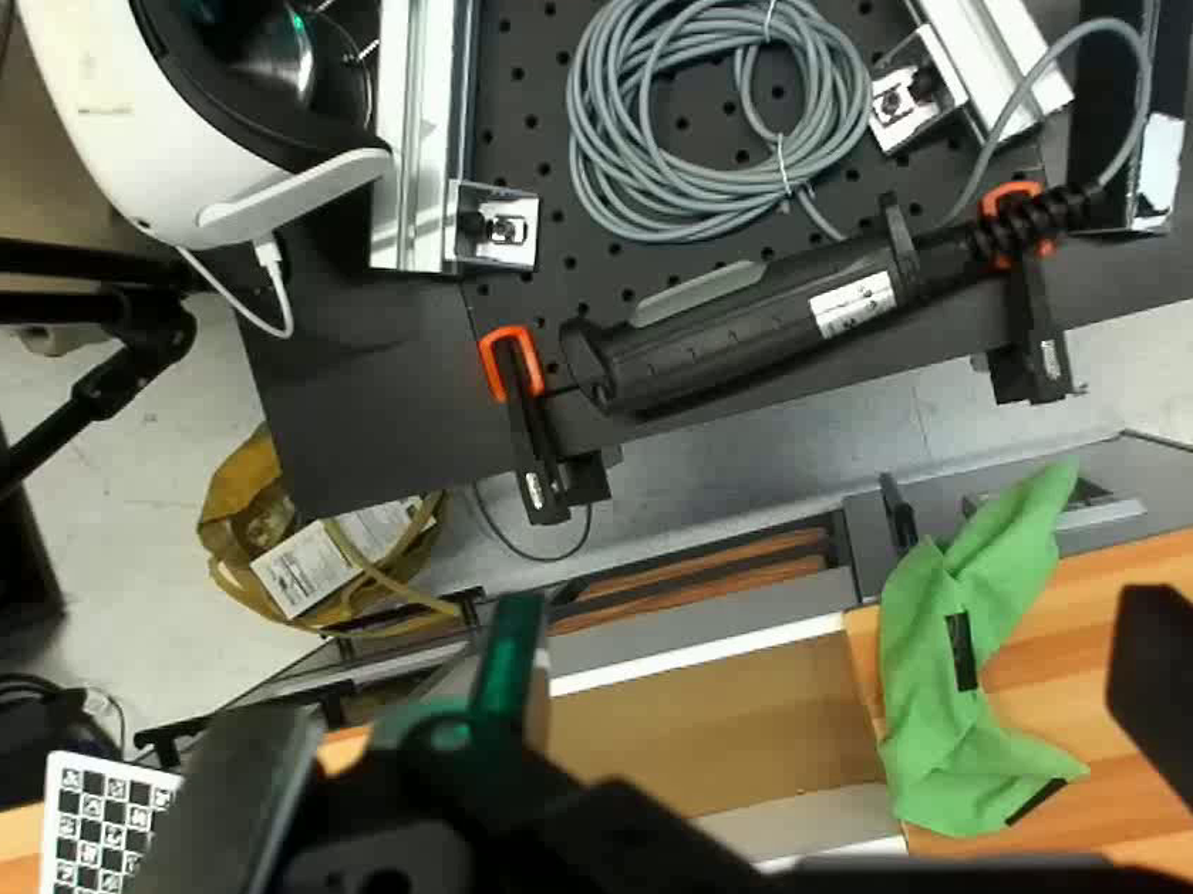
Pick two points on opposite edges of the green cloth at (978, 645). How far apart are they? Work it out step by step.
Actual size ≈ 21.3 cm
Edges: (974, 516), (984, 831)
Size in pixels = √((984 - 974)² + (831 - 516)²) = 315 px
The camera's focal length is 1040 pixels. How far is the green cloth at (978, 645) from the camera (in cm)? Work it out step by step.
Depth = focal length · actual size / size in pixels = 1040 · 21.3 / 315 = 70.3 cm
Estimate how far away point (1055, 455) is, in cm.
119.6
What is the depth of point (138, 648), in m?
1.491
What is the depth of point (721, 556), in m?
1.049
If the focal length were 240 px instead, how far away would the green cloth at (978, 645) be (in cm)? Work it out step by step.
Depth = focal length · actual size / size in pixels = 240 · 21.3 / 315 = 16.2 cm
